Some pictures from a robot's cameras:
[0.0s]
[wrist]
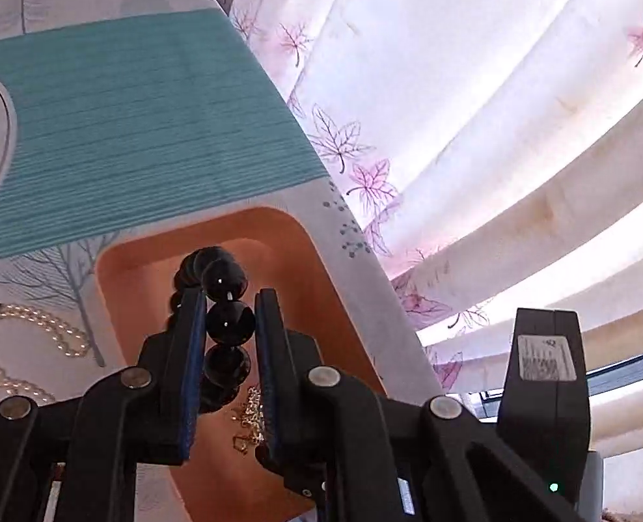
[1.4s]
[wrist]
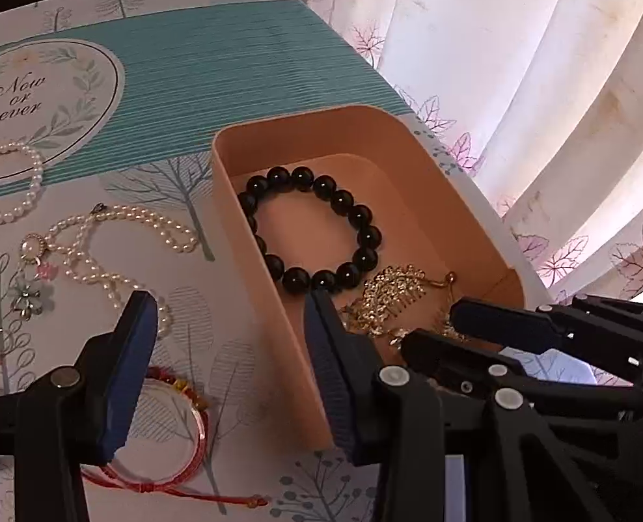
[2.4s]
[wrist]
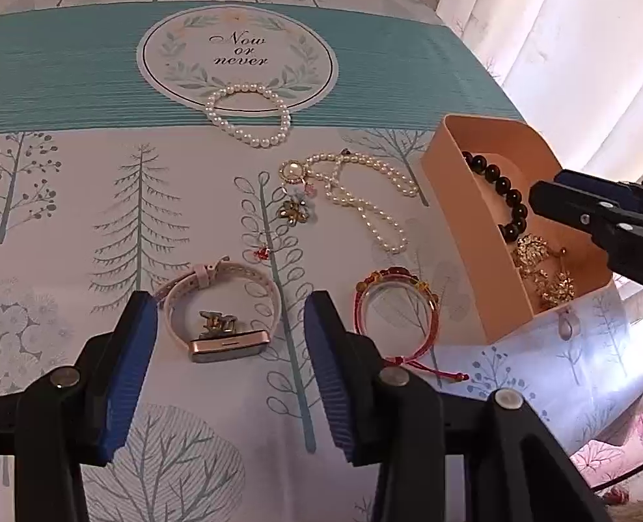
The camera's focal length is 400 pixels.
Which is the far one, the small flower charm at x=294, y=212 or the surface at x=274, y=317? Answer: small flower charm at x=294, y=212
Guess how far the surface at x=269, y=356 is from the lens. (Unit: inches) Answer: 8.8
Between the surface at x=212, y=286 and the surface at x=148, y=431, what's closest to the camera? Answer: surface at x=148, y=431
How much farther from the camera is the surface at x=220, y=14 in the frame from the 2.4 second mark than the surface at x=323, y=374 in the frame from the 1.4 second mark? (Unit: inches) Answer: 10.9
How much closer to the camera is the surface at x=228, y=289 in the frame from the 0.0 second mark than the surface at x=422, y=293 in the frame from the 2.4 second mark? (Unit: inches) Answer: 5.7
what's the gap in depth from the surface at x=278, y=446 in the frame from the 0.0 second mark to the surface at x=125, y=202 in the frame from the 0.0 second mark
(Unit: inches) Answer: 6.9
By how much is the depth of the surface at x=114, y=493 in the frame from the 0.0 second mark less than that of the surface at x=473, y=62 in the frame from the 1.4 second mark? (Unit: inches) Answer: 14.1
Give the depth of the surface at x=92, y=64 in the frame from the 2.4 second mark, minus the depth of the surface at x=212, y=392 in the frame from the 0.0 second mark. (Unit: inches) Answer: 6.7
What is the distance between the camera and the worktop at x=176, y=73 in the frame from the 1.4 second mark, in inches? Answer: 11.7
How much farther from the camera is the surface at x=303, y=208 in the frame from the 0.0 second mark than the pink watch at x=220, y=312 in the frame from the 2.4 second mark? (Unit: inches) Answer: 3.2
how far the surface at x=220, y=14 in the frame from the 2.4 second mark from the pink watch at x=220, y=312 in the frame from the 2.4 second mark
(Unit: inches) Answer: 13.7
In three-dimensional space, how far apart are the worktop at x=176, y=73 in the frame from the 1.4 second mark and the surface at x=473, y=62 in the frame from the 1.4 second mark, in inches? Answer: 13.2
